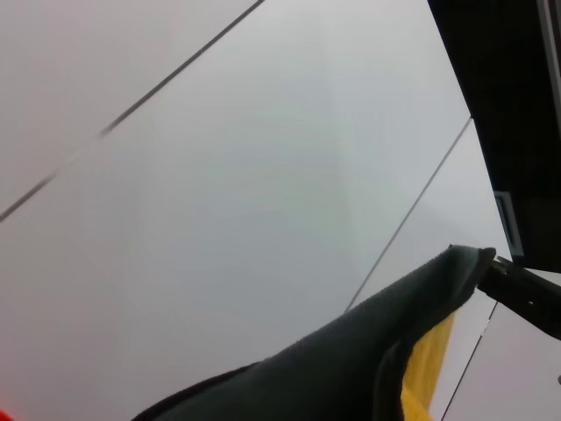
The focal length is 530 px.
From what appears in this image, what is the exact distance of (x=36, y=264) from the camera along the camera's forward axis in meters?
0.433

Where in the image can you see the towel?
(351, 367)

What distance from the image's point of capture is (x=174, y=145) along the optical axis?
512mm

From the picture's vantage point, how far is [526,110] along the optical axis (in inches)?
71.22

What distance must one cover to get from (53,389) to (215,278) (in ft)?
0.590

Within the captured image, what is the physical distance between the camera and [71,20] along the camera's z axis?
1.459 feet

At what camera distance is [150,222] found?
49.8 centimetres

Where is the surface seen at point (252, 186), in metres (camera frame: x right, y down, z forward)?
(-0.023, -0.029, 0.581)

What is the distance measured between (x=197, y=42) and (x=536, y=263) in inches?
84.81

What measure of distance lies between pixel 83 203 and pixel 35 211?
0.127 feet

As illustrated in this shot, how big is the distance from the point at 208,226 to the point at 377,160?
0.291 meters

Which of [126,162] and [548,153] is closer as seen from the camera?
[126,162]

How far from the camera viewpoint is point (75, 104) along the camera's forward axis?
17.68 inches

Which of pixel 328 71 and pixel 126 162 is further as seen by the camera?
pixel 328 71

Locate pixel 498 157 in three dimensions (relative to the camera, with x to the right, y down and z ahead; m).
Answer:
(0.841, -0.209, 2.022)

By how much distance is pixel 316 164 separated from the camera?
25.55 inches

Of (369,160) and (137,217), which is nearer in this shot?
(137,217)

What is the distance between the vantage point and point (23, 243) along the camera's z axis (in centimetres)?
42.7
